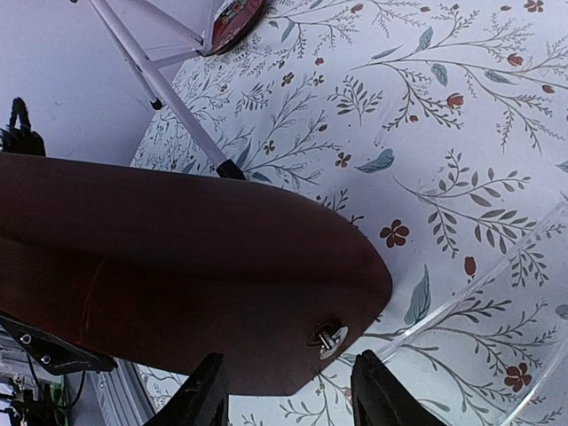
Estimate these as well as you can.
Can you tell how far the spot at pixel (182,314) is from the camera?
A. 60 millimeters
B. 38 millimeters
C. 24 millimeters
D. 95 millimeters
D

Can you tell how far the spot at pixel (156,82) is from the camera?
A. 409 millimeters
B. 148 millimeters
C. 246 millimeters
C

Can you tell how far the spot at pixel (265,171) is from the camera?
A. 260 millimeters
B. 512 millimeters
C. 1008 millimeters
A

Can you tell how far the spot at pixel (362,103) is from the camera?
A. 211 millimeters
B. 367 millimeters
A

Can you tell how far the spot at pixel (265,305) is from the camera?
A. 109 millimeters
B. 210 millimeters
A

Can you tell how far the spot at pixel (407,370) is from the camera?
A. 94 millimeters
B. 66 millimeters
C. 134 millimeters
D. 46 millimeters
C

